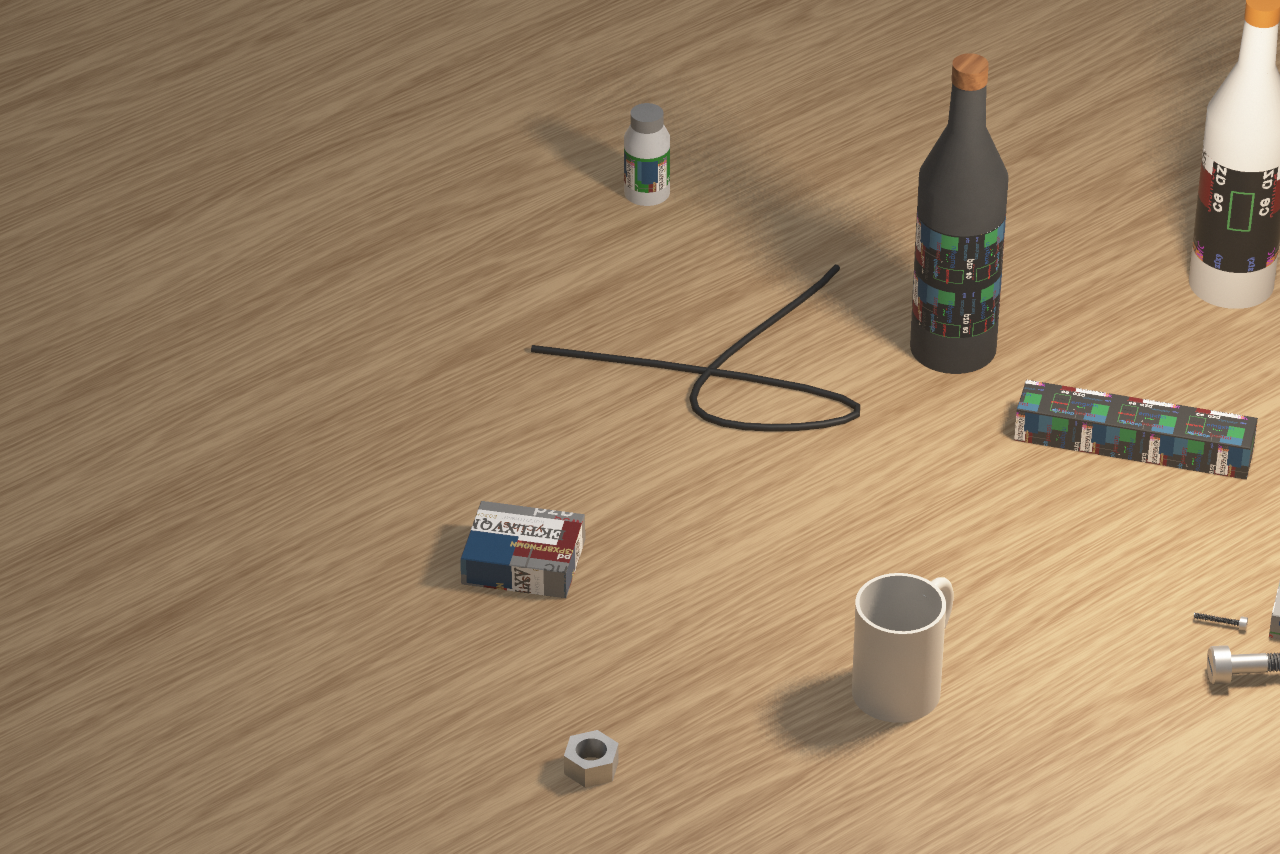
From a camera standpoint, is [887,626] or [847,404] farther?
[847,404]

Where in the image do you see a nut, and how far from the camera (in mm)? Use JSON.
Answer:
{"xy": [591, 768], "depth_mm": 3095}

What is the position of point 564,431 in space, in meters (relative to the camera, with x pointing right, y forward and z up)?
(-0.065, 3.437, -0.004)

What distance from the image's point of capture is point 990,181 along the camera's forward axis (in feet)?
11.086

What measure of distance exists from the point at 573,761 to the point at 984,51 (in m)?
1.067

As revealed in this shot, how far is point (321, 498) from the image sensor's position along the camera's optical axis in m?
3.371

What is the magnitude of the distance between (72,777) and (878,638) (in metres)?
0.635

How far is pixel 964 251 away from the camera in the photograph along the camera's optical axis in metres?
3.411

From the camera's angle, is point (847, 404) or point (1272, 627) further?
point (847, 404)

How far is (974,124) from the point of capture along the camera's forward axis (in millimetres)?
3355

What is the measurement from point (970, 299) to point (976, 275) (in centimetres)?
2.5

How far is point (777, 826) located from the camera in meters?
3.073

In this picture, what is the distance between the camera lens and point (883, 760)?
3128 millimetres

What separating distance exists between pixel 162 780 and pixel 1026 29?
4.180 ft

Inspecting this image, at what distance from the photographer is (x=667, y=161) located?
3.668m

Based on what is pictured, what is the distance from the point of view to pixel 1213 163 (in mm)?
3485

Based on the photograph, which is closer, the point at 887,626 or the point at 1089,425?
the point at 887,626

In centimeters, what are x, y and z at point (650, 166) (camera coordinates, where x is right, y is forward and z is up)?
(1.0, 365.8, 23.7)
